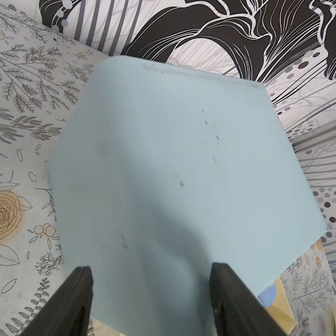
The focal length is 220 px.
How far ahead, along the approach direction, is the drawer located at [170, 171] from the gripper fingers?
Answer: Roughly 0.028 m.
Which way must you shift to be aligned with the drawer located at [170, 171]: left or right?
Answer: Right.
